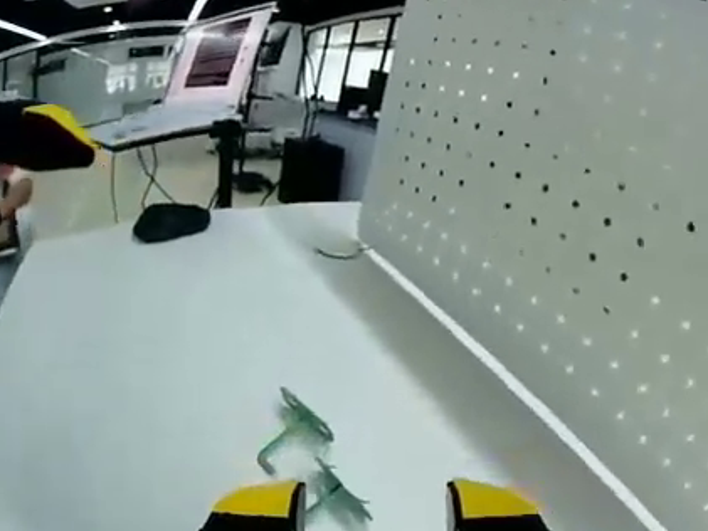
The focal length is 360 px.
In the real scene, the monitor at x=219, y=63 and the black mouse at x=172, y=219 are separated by 17.2 in, point to point.
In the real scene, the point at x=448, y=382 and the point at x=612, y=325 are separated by 5.1 in, point to point.
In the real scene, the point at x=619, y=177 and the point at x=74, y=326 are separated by 16.4 in, point to point.
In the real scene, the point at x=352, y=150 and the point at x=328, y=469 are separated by 93.8 in, point to point.
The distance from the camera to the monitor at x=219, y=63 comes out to 24.2 in.
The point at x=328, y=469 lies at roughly 6.3 in from the camera.
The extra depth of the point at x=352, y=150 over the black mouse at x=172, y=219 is 77.9 in.
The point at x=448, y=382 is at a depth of 9.9 in.
